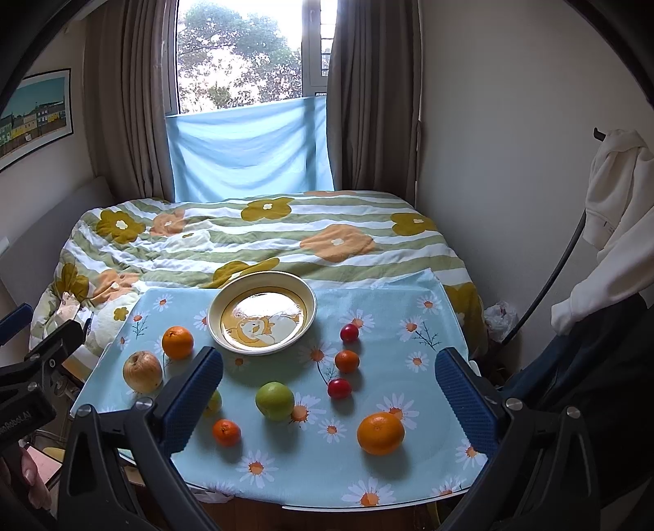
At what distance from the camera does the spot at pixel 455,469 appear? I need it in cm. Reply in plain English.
The camera is 22.7cm from the spot at pixel 455,469.

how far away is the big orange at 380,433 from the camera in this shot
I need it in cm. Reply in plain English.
The big orange at 380,433 sits about 24.8cm away.

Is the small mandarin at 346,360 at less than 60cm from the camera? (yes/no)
yes

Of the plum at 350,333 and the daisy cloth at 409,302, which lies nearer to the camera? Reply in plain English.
The plum is closer.

